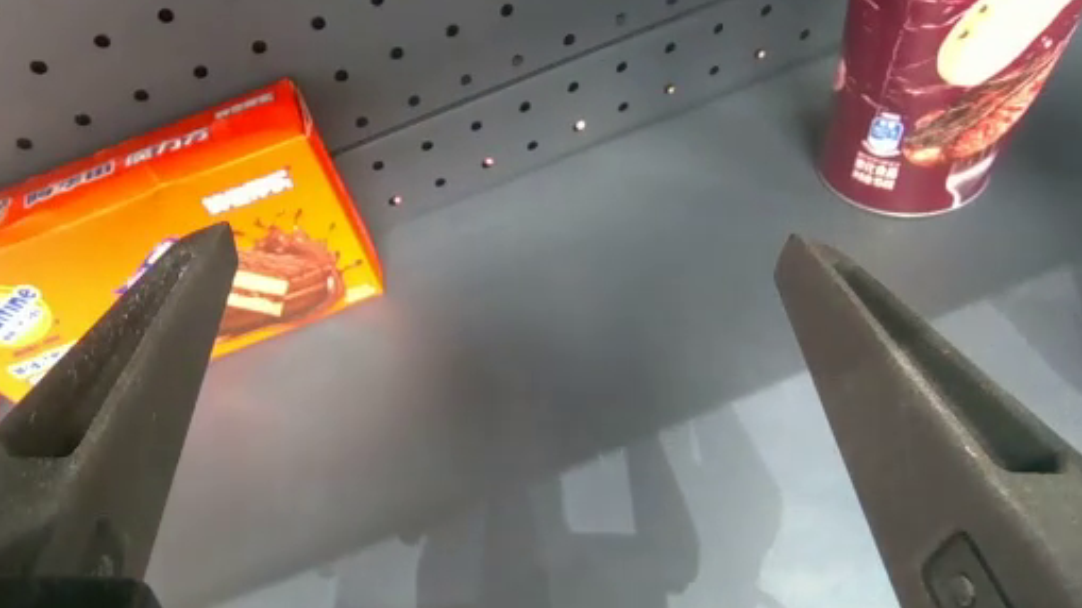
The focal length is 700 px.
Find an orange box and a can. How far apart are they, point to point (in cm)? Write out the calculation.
Orange box: pixel (143, 222), depth ≈ 25.6 cm
Can: pixel (951, 49), depth ≈ 23.5 cm
Gap across the image ≈ 28.7 cm
Depth gap = 25.6 − 23.5 = 2.1 cm
Distance = √(gap across the image² + depth gap²) = √(28.7² + 2.1²) = 28.8 cm
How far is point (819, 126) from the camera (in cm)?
33.4
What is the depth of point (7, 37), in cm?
23.1
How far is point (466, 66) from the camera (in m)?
0.30
